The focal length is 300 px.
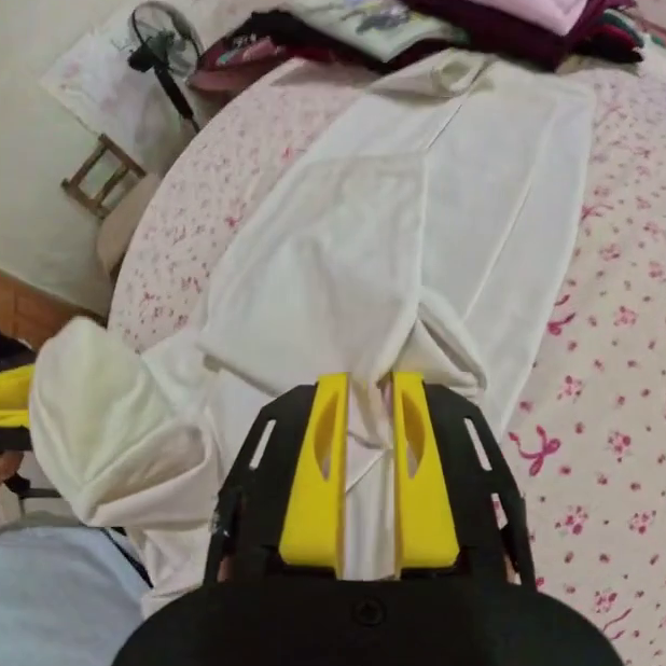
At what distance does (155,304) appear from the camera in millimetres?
329

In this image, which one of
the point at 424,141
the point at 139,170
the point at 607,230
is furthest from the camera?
the point at 139,170

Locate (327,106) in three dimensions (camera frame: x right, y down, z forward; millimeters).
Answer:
(-16, -328, 378)

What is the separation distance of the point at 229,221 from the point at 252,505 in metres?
0.328

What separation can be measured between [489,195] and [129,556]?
470 mm

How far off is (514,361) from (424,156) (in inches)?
8.40

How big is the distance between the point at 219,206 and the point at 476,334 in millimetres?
332

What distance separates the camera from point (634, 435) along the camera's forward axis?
0.119 m

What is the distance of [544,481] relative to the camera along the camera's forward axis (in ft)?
0.436

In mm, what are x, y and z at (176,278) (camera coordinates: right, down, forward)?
(-182, -67, 330)

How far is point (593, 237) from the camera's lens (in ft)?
0.586

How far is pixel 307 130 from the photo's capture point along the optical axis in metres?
0.361

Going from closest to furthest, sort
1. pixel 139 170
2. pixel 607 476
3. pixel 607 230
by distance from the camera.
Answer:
pixel 607 476
pixel 607 230
pixel 139 170

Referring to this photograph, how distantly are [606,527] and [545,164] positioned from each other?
0.300m

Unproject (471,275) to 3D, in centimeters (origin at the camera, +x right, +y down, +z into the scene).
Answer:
(9.7, -4.3, 20.0)

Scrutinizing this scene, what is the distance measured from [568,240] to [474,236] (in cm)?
7.6

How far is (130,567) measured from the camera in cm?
20.2

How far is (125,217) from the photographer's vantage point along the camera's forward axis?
1247 mm

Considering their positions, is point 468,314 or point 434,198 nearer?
point 468,314

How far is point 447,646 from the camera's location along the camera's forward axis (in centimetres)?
2.9

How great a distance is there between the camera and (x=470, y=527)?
55 mm

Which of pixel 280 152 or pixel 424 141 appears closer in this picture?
pixel 424 141

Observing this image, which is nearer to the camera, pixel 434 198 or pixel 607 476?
pixel 607 476
